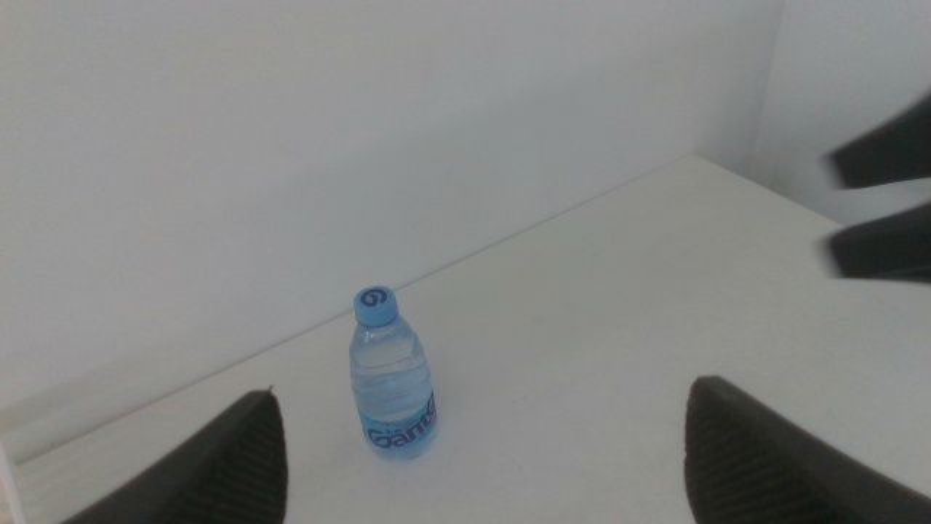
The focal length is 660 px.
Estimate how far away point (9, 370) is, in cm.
55.7
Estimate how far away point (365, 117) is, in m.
0.613
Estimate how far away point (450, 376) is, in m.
0.644
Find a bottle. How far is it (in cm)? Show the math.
Pixel: (389, 371)
Edges: (351, 380), (426, 365)
Size in the image = √((426 − 351)² + (380 − 365)²) = 76 px
True size ≈ 6.0 cm
Depth = focal length × true size ÷ size in the image = 660 × 6.0 ÷ 76 = 52.1 cm
